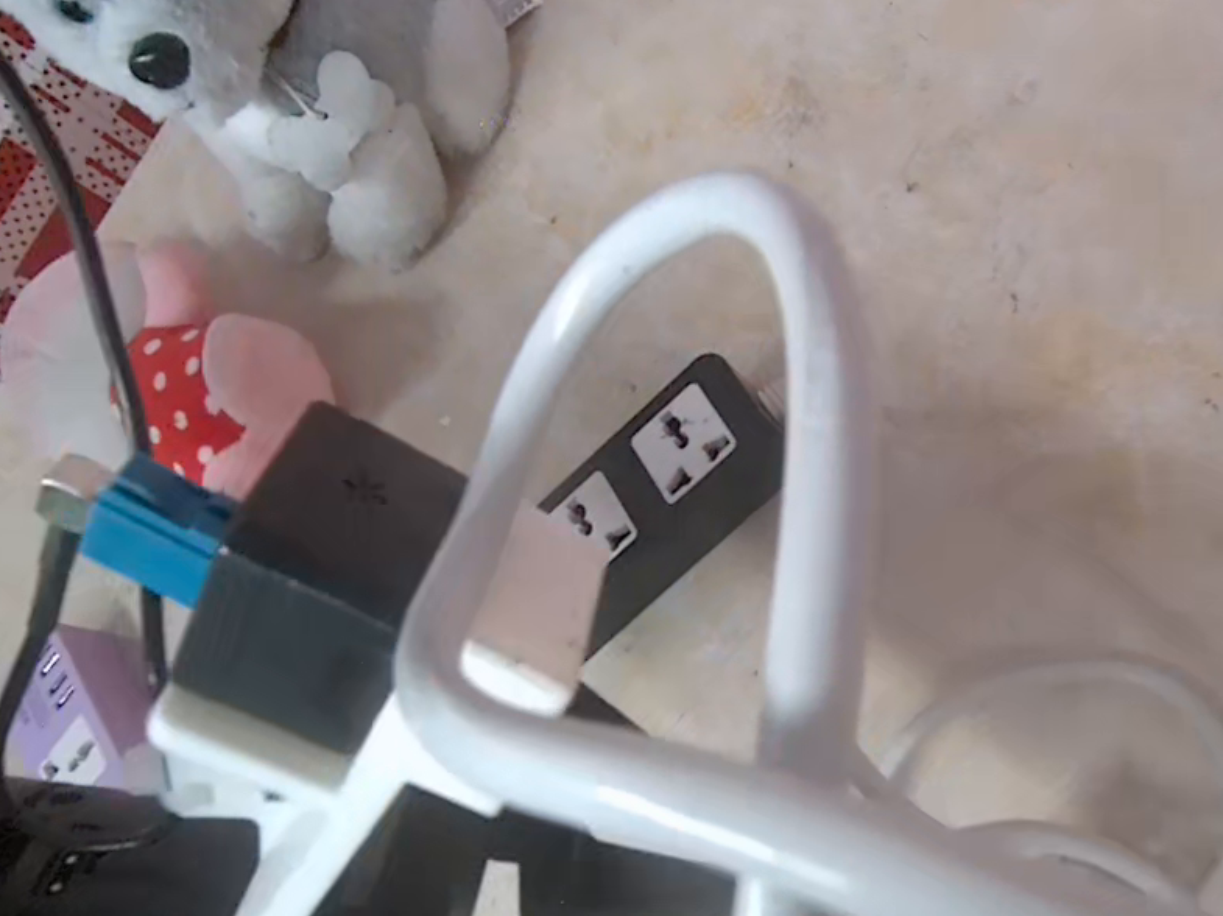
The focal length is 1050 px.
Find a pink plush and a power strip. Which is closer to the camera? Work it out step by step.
Pink plush: pixel (232, 374), depth ~ 46.3 cm
Power strip: pixel (689, 465), depth ~ 39.7 cm
Compare the depths: 39.7 < 46.3
Answer: power strip
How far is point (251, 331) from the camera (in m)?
0.47
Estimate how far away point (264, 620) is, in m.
0.16
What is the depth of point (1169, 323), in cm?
37.3
